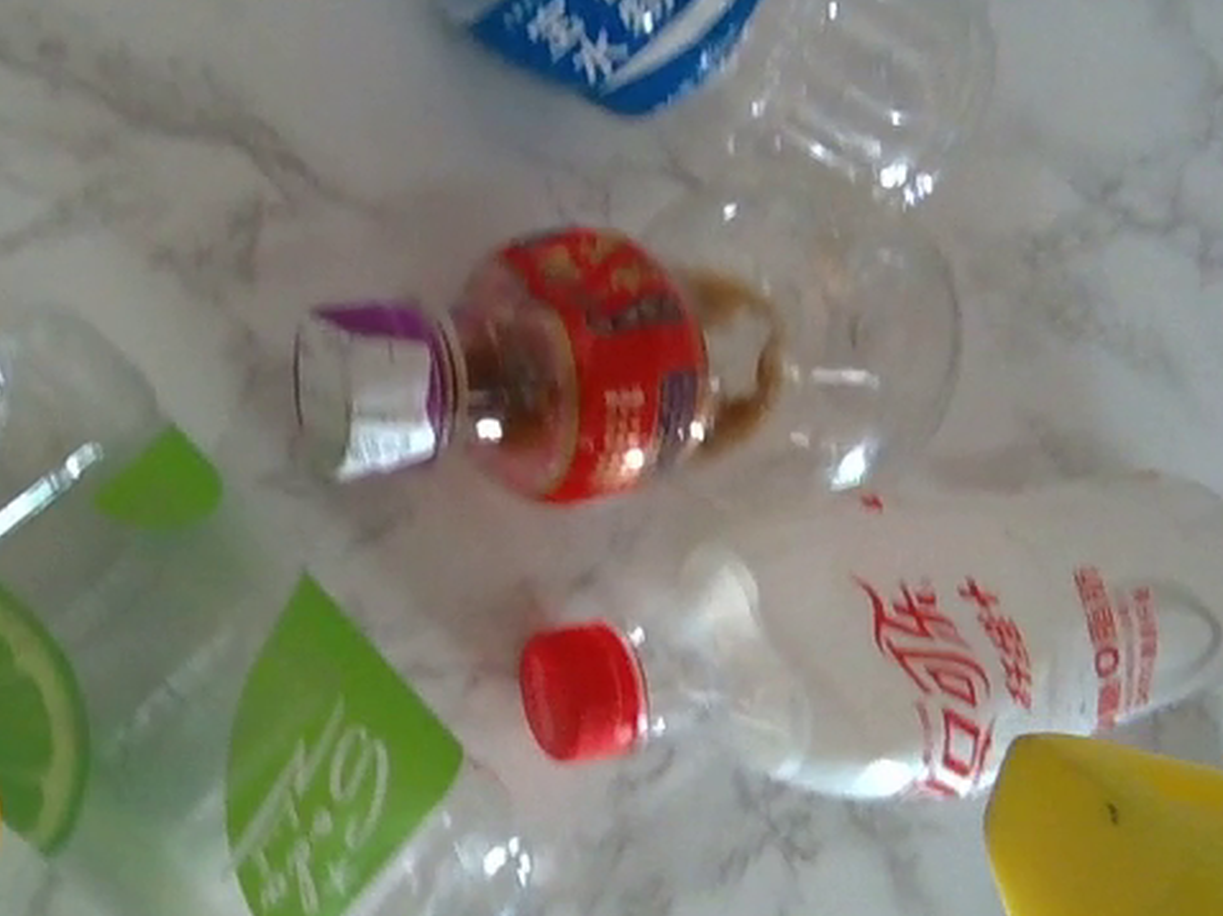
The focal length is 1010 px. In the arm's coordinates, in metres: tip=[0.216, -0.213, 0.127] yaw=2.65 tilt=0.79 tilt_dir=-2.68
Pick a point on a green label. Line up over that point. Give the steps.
Green label: at (344, 761)
Going straight down, the gripper lands at: (293, 709)
Offset right in the picture ≈ 0.007 m
Offset up in the picture ≈ -0.007 m
Picture right, in the arm's axes = (cos(yaw), sin(yaw)) = (cos(2.65), sin(2.65)) = (-0.882, 0.472)
Picture up, in the arm's axes = (-sin(yaw), cos(yaw)) = (-0.472, -0.882)
Move = offset right × picture right + offset up × picture up = 0.007 × (-0.882, 0.472) + (-0.007) × (-0.472, -0.882) = (-0.003, 0.009) m
New position = tip + move = (0.216, -0.213) + (-0.003, 0.009) = (0.213, -0.204) m
Distance to move = √((-0.003)² + 0.009²) = 0.009 m
Already lined up (within 0.02 m)? 0.009 < 0.02, so yes
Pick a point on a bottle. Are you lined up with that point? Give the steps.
Bottle: at (873, 640)
Going straight down, the gripper lands at: (293, 709)
Offset right in the picture ≈ 0.150 m
Offset up in the picture ≈ 0.004 m
Picture right, in the arm's axes = (cos(yaw), sin(yaw)) = (cos(2.65), sin(2.65)) = (-0.882, 0.472)
Picture up, in the arm's axes = (-sin(yaw), cos(yaw)) = (-0.472, -0.882)
Move = offset right × picture right + offset up × picture up = 0.150 × (-0.882, 0.472) + 0.004 × (-0.472, -0.882) = (-0.134, 0.067) m
New position = tip + move = (0.216, -0.213) + (-0.134, 0.067) = (0.082, -0.146) m
Distance to move = √((-0.134)² + 0.067²) = 0.150 m
Lined up (within 0.02 m)? 0.150 ≥ 0.02, so no
